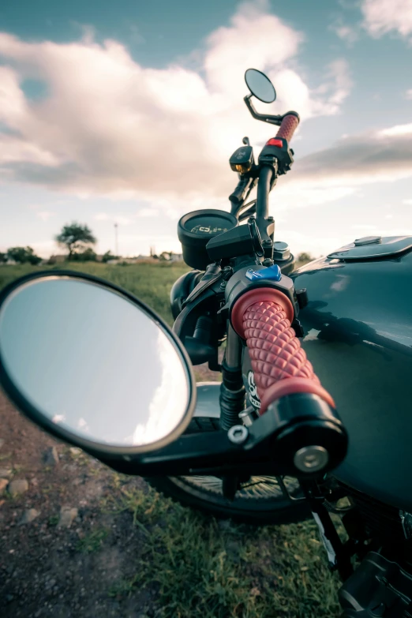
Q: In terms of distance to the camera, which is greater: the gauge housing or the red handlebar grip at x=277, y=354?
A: the gauge housing
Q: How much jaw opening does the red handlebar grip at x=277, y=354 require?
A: around 3.9 cm
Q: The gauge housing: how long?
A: around 8.4 cm
